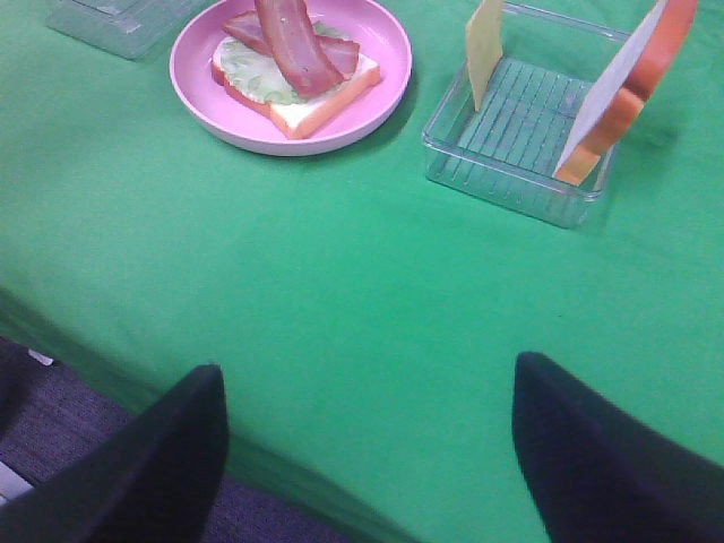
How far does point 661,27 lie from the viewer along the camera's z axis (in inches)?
13.68

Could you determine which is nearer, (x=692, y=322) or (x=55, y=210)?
(x=692, y=322)

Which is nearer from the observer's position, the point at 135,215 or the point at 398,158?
the point at 135,215

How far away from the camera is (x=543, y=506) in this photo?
0.106m

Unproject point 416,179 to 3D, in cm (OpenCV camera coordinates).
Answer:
(4.5, -5.7, 45.2)

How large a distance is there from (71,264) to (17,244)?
0.047m

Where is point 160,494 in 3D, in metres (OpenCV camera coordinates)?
(-0.029, 0.036, 0.083)

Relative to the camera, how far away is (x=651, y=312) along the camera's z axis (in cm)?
38.8

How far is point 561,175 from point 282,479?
29.9cm

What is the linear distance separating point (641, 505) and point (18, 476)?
814 millimetres

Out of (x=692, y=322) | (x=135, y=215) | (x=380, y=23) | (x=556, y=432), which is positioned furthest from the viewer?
(x=380, y=23)

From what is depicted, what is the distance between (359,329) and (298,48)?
23.6 cm

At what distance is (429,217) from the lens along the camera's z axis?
0.431 metres

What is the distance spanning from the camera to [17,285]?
1.324 feet

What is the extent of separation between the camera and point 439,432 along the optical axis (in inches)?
13.44

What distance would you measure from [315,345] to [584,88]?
343 millimetres

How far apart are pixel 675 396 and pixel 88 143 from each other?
47.1 centimetres

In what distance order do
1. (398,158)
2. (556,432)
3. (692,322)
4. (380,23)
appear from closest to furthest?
(556,432)
(692,322)
(398,158)
(380,23)

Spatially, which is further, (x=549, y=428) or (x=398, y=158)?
(x=398, y=158)

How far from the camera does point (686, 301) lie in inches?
15.50

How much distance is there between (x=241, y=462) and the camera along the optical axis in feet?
1.233

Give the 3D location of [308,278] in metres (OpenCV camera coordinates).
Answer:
(-0.037, 0.020, 0.399)

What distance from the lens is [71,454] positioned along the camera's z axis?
3.090 ft
